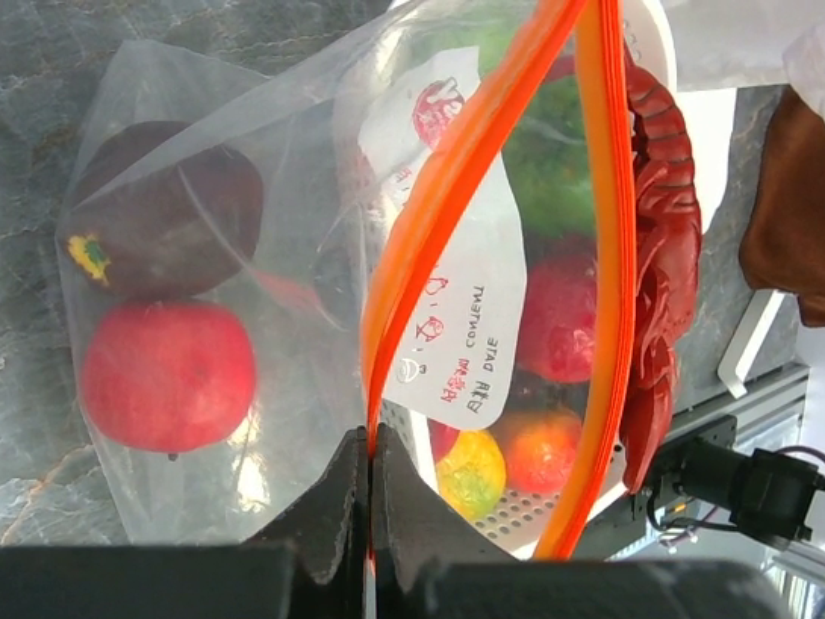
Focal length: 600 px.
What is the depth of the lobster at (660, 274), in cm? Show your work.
Real span ≈ 20.7 cm
Edges: (658, 444), (664, 89)
Span in pixels = sqrt((664 - 658)^2 + (444 - 89)^2) = 355 px
Depth = focal length * real span / span in pixels = 600 * 20.7 / 355 = 35.0 cm
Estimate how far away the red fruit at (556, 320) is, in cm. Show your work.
Real span ≈ 7.5 cm
Edges: (553, 380), (560, 256)
Span in pixels = sqrt((560 - 553)^2 + (380 - 256)^2) = 124 px
Depth = focal length * real span / span in pixels = 600 * 7.5 / 124 = 36.3 cm
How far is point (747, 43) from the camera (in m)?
0.37
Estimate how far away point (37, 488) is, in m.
0.30
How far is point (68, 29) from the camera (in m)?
0.27
